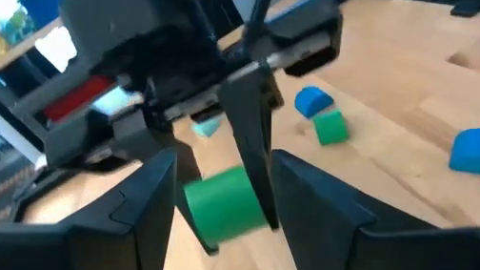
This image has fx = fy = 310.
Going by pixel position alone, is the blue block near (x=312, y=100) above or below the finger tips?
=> above
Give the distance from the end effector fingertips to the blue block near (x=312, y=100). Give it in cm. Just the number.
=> 28
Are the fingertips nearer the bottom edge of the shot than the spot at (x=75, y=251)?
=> no
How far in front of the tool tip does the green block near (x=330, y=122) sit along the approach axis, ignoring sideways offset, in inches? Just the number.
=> 8
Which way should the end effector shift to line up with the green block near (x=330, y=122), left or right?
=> right
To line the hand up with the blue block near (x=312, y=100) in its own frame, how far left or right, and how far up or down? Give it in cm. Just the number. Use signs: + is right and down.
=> (12, 6)
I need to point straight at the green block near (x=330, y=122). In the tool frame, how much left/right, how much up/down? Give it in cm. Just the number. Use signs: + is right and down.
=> (13, 6)
